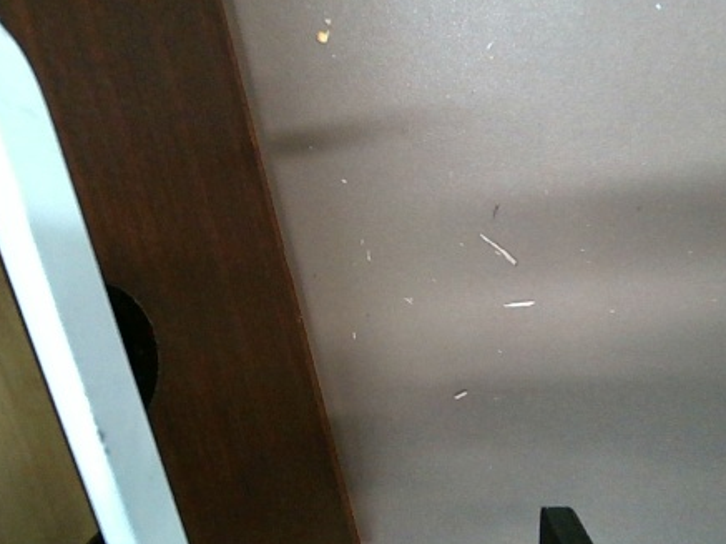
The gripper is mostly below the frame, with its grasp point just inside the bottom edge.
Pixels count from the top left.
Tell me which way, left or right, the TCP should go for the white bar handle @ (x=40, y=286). Confirmed: left.
